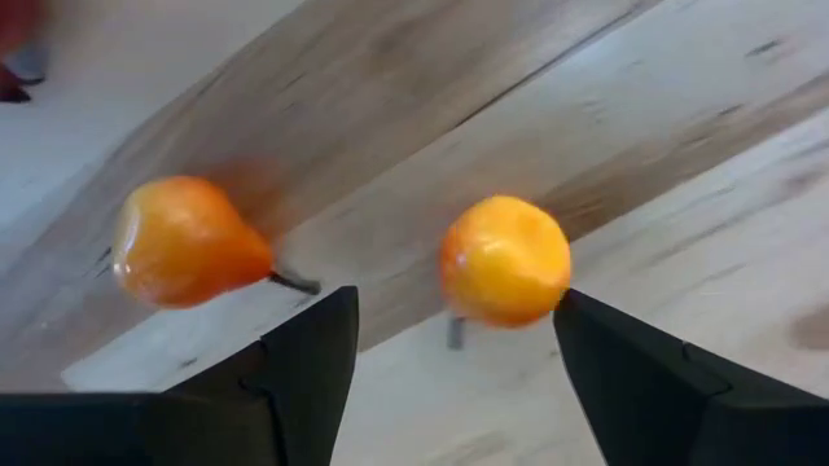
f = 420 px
(1) Can I get the width of the small orange fruit @ (505, 251)? Use mm. Number only.
Solution: 31
